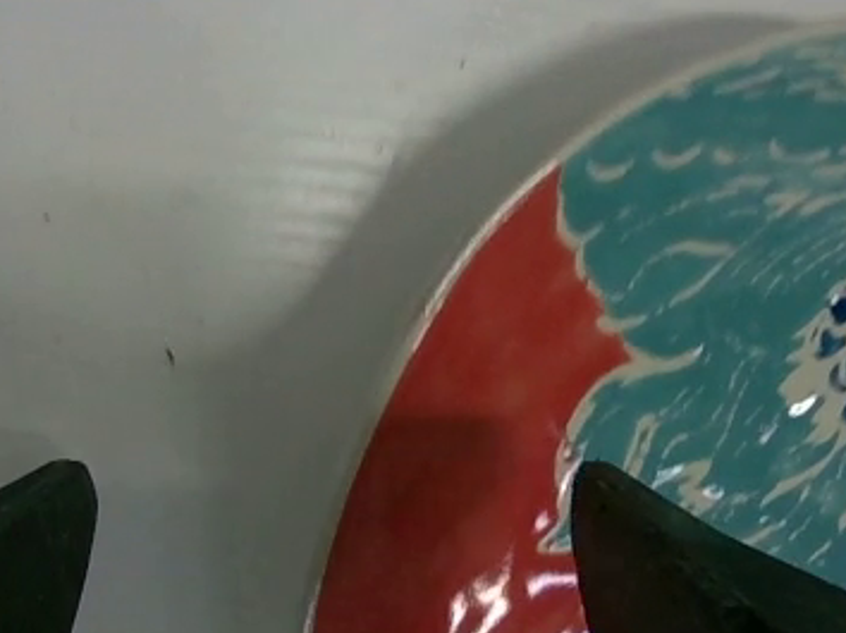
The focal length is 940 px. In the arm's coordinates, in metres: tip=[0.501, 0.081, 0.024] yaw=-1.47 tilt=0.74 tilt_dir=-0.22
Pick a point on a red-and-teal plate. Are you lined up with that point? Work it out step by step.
Red-and-teal plate: at (742, 342)
Where the gripper would land, going straight down: (299, 450)
Offset right in the picture ≈ 0.088 m
Offset up in the picture ≈ 0.016 m
Picture right, in the arm's axes = (cos(yaw), sin(yaw)) = (cos(-1.47), sin(-1.47)) = (0.101, -0.995)
Picture up, in the arm's axes = (-sin(yaw), cos(yaw)) = (0.995, 0.101)
Move = offset right × picture right + offset up × picture up = 0.088 × (0.101, -0.995) + 0.016 × (0.995, 0.101) = (0.025, -0.086) m
Goal = tip + move = (0.501, 0.081) + (0.025, -0.086) = (0.526, -0.005) m
Distance to move = √(0.025² + (-0.086)²) = 0.090 m
Lined up (within 0.02 m)? 0.090 ≥ 0.02, so no
